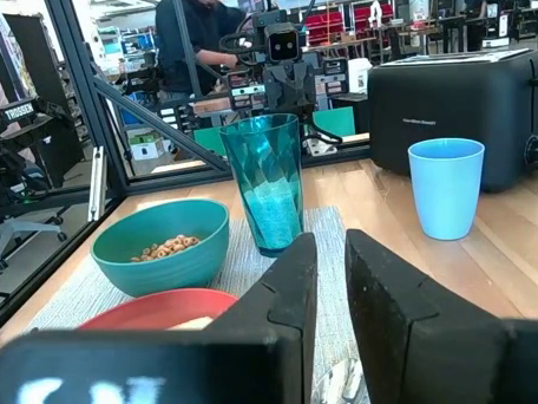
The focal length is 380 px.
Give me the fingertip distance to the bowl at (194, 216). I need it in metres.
0.404

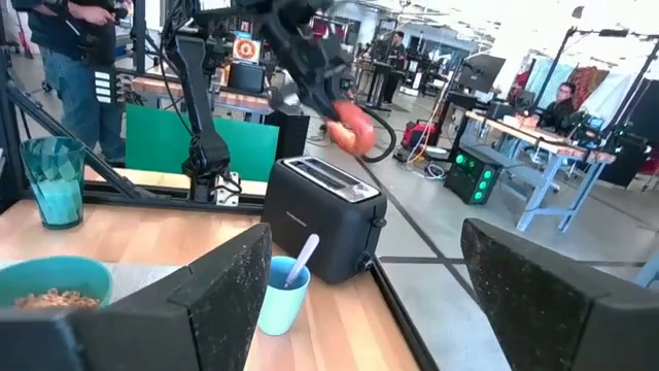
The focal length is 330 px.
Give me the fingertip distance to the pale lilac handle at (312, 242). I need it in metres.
0.416

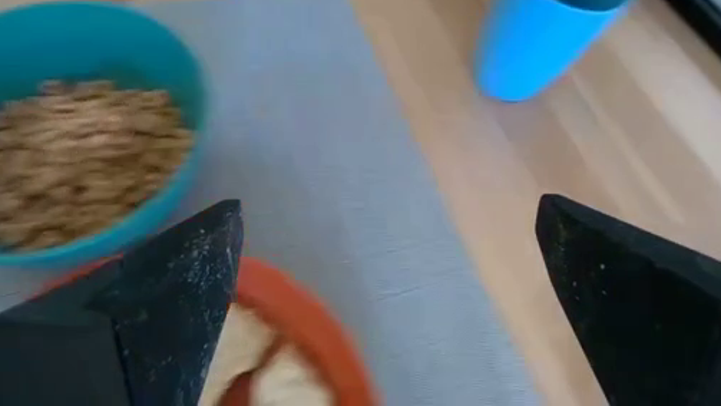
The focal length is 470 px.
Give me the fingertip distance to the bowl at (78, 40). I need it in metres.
0.253

